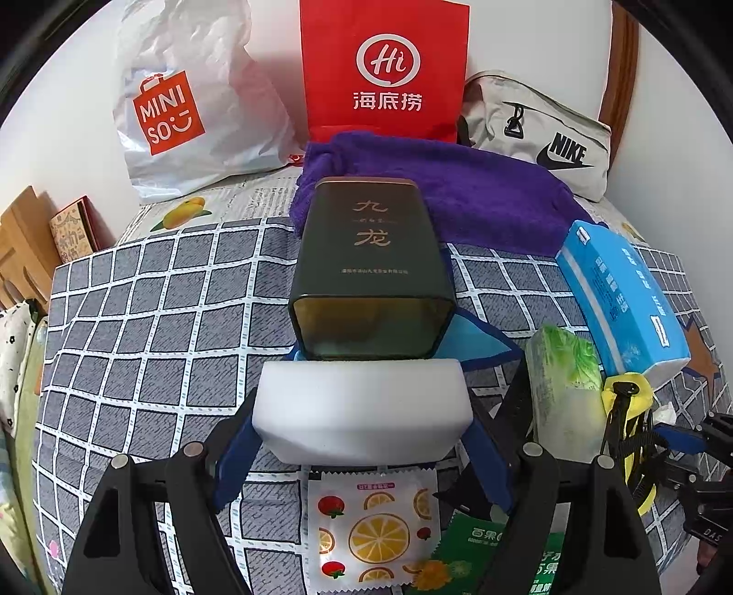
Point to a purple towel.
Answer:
(440, 192)

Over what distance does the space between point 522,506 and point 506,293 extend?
0.188m

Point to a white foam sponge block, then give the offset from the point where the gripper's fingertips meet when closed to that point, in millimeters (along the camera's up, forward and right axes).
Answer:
(362, 408), offset (4, -38, 1)

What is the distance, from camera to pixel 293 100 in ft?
1.041

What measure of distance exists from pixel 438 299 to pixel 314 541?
0.127 m

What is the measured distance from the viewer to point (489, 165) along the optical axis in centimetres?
34.4

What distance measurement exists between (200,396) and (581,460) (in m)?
0.212

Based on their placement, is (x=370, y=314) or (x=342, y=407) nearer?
(x=342, y=407)

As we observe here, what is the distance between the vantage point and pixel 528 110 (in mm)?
296

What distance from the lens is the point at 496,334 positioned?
0.182 meters

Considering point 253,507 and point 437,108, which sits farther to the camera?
point 437,108

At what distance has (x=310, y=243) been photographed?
144 millimetres

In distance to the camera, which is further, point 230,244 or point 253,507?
point 230,244

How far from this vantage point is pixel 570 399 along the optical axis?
107mm

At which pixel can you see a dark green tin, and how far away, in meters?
(374, 274), 0.129 meters

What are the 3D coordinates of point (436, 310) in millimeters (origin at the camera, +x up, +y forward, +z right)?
(4, 132, 36)

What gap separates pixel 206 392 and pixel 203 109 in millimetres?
294

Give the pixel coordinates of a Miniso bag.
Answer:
[183, 100]

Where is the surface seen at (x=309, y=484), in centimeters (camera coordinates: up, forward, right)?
(-7.8, 11.4, -2.5)

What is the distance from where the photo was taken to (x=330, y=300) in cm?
12.4

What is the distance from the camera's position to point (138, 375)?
5.99 inches
